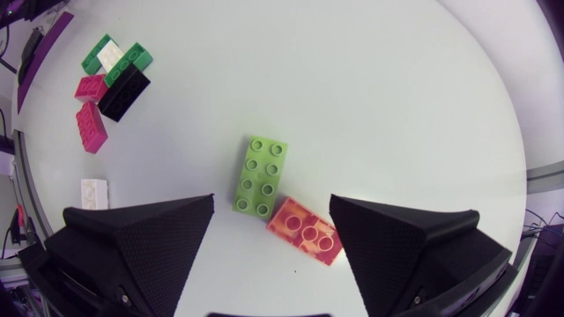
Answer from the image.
[request] Could you tell me whether the lime brick at (x=260, y=176) would fit into a gap 5 cm wide?
[reply] Yes
[request] How long would the lime brick at (x=260, y=176) be if I held it up to a ruler? I need it in centimetres.
[reply] 6.2 cm
[request] Depth of the orange brick at (x=307, y=230) from the viewer? I need it in centimetres.
[reply] 14.7 cm
